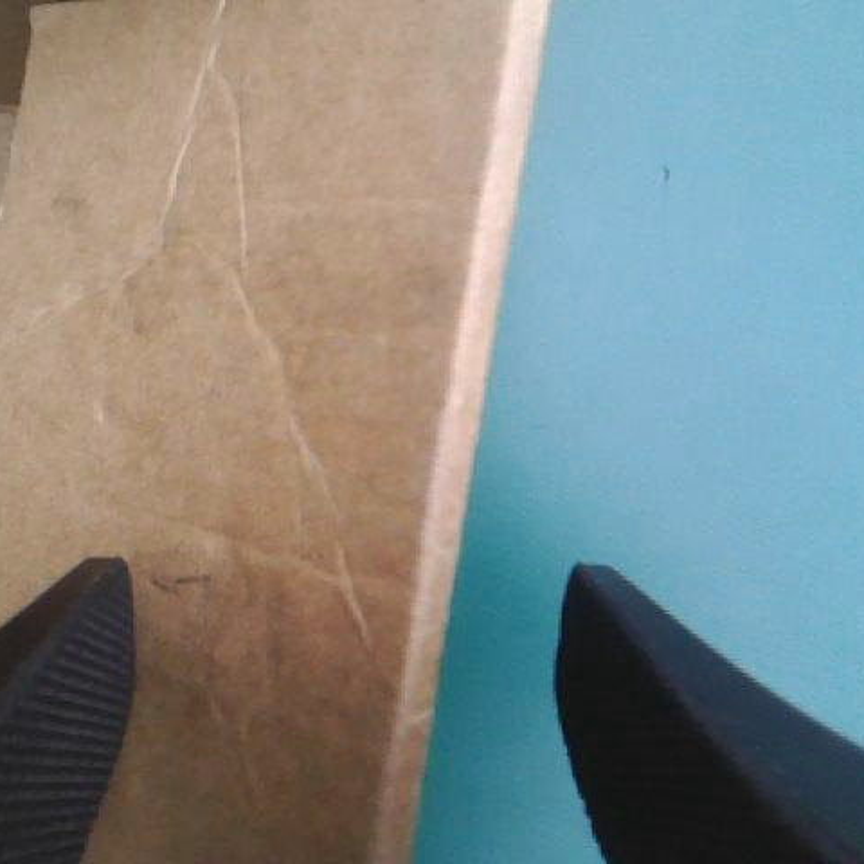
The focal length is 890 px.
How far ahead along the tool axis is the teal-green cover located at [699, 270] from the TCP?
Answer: about 10.2 cm
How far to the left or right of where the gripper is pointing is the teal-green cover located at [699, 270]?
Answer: 8.3 cm to the right
